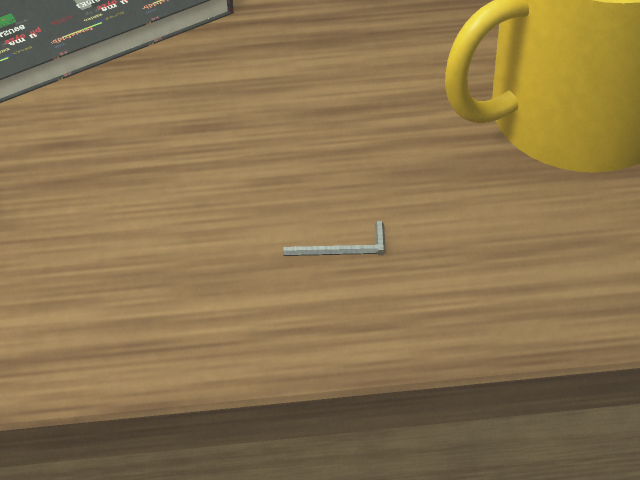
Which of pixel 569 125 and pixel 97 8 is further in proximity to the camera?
pixel 97 8

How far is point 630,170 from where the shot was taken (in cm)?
67.8

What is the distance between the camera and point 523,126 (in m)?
0.68

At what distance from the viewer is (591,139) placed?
2.172 feet

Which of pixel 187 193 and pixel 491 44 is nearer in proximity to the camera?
pixel 187 193

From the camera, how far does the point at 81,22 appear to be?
0.73 meters

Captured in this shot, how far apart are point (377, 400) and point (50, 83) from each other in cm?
24.5

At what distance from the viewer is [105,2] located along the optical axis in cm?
74.3

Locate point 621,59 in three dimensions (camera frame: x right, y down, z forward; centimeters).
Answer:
(12.9, -7.7, 62.6)

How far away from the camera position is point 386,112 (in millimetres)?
707

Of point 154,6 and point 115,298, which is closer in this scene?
point 115,298

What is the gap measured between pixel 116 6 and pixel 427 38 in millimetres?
158

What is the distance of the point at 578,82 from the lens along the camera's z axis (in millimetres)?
639

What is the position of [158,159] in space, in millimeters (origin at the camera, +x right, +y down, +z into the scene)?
(-76, -38, 688)

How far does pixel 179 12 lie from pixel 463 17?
14.5 cm

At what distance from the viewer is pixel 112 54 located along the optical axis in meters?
0.74

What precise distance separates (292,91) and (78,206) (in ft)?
0.40
